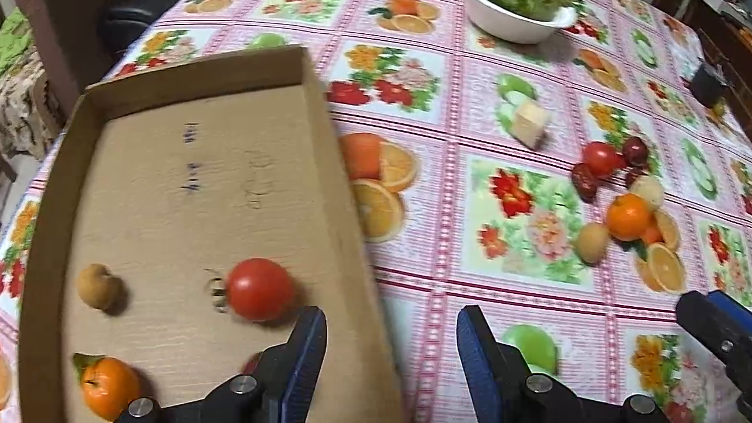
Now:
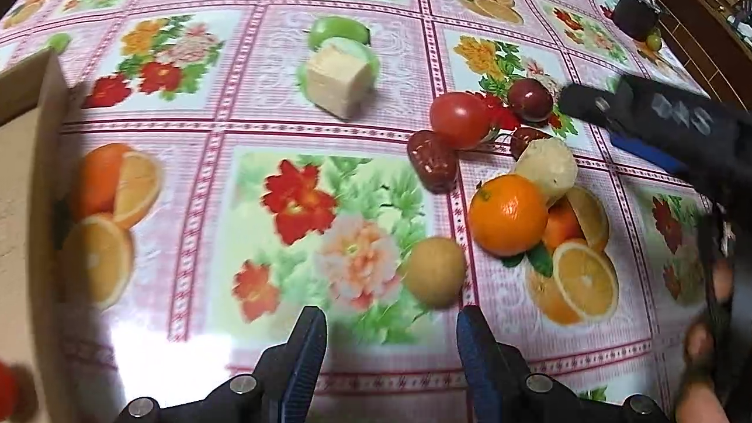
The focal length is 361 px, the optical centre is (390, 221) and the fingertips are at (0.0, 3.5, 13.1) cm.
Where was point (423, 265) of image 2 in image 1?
[589, 240]
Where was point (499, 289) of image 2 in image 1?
[620, 262]
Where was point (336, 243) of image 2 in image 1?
[536, 221]
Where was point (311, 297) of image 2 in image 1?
[524, 250]
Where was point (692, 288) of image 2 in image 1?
[733, 290]
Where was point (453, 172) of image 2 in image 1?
[596, 191]
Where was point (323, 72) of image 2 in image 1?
[529, 118]
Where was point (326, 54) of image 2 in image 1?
[526, 105]
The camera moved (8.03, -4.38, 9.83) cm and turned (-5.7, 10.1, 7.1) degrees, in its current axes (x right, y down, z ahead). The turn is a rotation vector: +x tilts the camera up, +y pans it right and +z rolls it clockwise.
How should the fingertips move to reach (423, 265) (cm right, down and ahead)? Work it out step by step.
Same point in image 1: (589, 240)
Lens distortion: too large to triangulate
Estimated depth ≈ 13.7 cm
Right of the camera = (x - centre x) × depth / focal length = (423 - 390) × 13.7 / 361 = 1.3 cm
Down from the camera = (y - centre y) × depth / focal length = (265 - 221) × 13.7 / 361 = 1.7 cm
From the fingertips = (right, down, depth) - fingertips = (1.3, 1.7, 13.7) - (0.0, 3.5, 13.1) = (1.3, -1.8, 0.6) cm
Would the fingertips close on that exact spot? maybe
